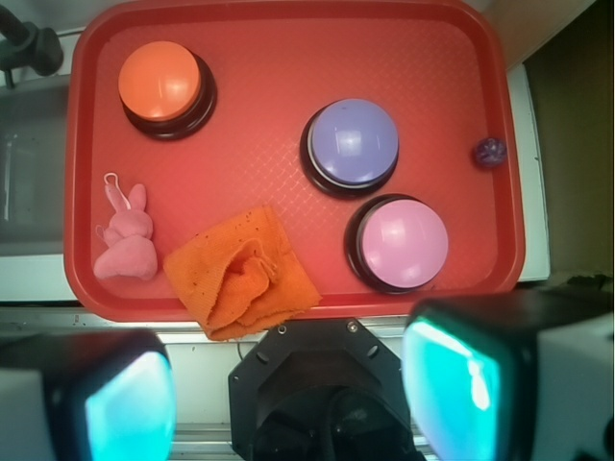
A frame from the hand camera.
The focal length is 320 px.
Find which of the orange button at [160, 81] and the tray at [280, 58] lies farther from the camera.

the tray

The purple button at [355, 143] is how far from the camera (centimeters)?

25.4 centimeters

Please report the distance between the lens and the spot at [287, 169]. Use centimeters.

28.0 centimeters

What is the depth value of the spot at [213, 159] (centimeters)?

27.8 centimeters

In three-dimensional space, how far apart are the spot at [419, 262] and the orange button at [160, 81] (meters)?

0.245 meters

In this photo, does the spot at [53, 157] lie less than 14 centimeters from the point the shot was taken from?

no

